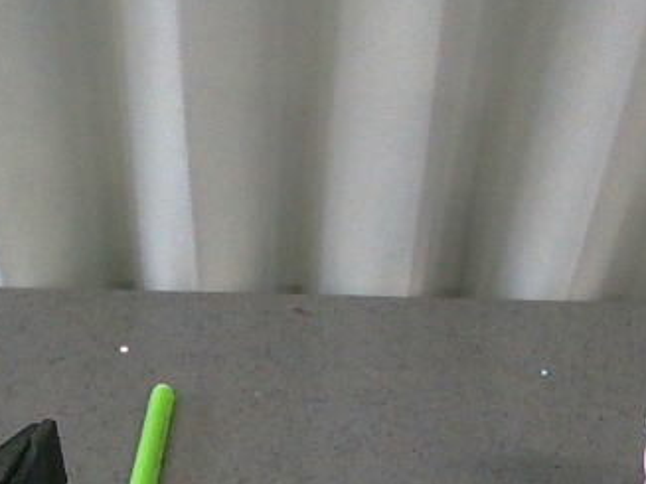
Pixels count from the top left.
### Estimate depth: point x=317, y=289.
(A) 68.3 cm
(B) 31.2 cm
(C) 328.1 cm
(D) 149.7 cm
A

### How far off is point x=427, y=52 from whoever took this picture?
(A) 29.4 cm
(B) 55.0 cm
B

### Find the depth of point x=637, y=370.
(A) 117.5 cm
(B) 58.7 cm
B

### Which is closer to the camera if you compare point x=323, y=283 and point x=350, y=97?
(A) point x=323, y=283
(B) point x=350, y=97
B

